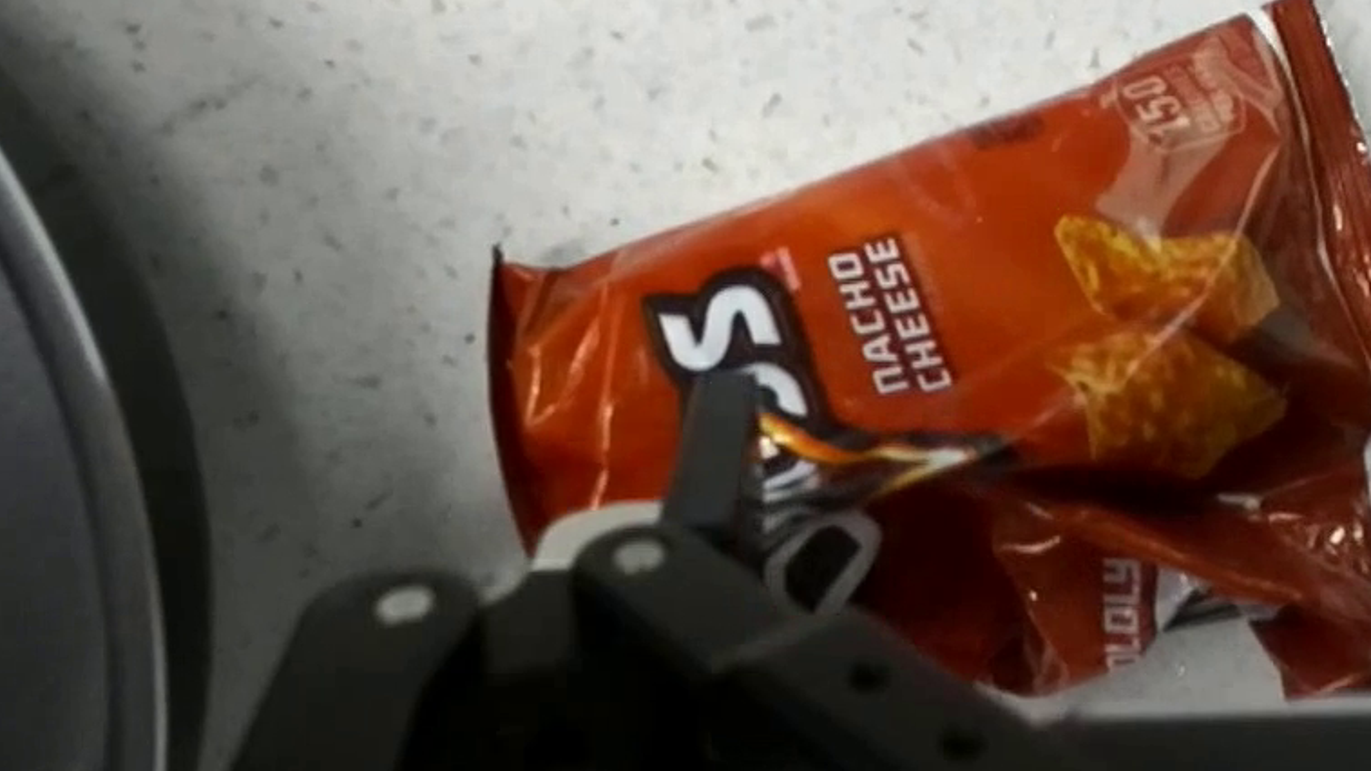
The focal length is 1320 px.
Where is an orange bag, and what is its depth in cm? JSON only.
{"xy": [1069, 315], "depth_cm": 19.9}
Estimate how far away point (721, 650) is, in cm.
9.7
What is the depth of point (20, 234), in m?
0.158
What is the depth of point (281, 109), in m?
0.218
